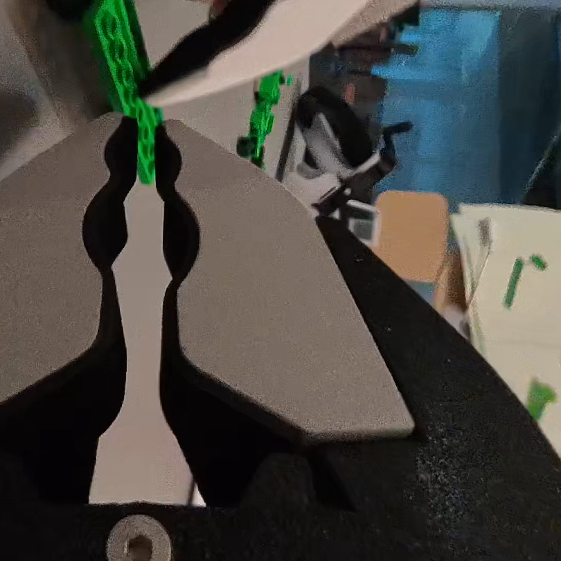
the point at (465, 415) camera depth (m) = 0.076
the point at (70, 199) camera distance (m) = 0.091
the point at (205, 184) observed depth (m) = 0.101
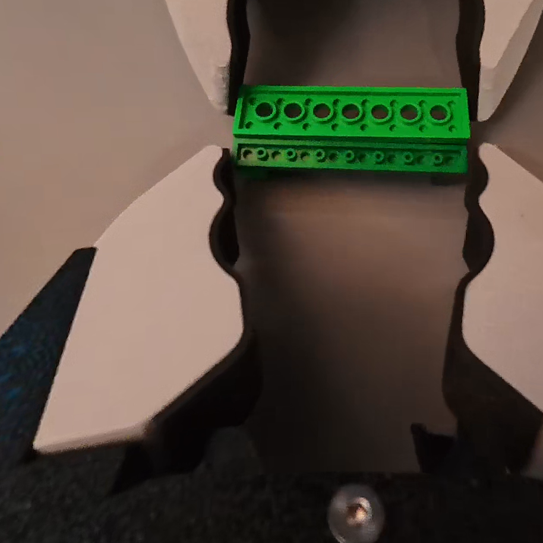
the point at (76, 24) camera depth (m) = 0.159
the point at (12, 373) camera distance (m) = 0.078
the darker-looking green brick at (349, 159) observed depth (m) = 0.127
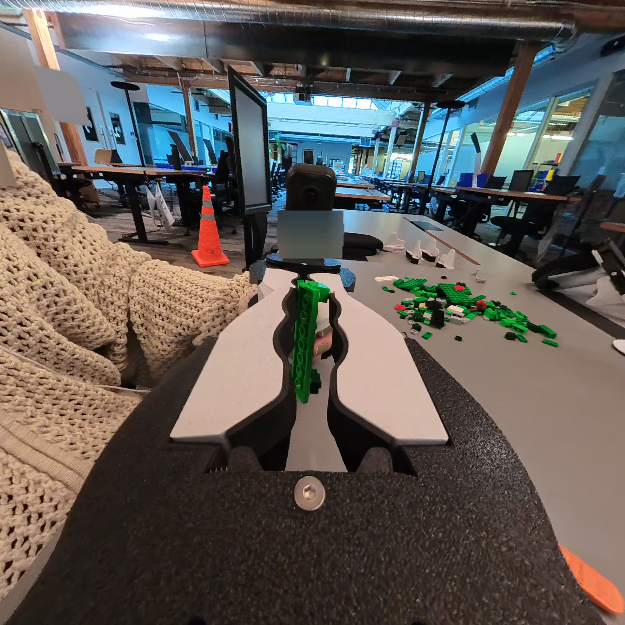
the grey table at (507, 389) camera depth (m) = 0.271
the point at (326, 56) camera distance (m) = 3.963
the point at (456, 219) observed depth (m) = 4.003
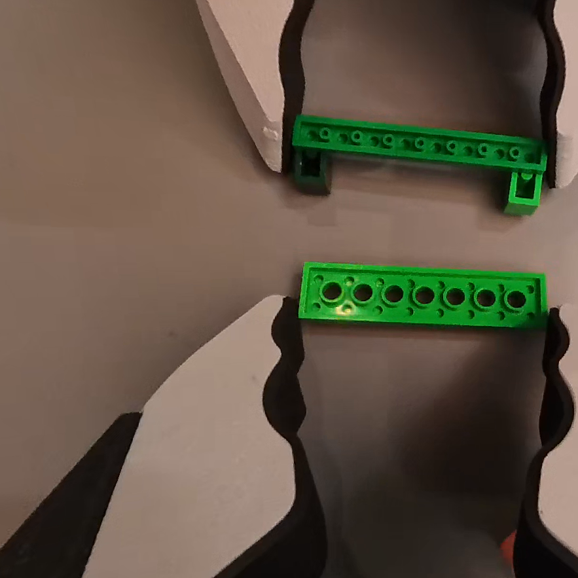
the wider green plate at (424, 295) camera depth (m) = 0.136
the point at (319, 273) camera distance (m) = 0.141
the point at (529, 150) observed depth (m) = 0.128
